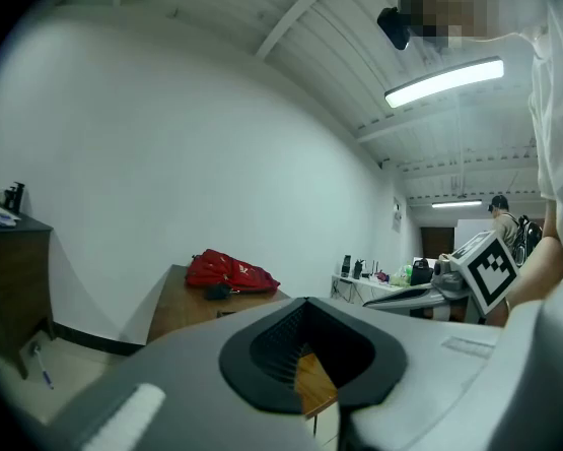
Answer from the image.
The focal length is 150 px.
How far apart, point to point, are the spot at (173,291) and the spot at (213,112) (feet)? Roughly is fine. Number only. 4
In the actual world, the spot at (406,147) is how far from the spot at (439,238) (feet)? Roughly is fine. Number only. 13
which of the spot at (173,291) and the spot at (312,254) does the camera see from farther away spot at (312,254)
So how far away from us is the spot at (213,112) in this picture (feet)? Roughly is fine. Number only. 3
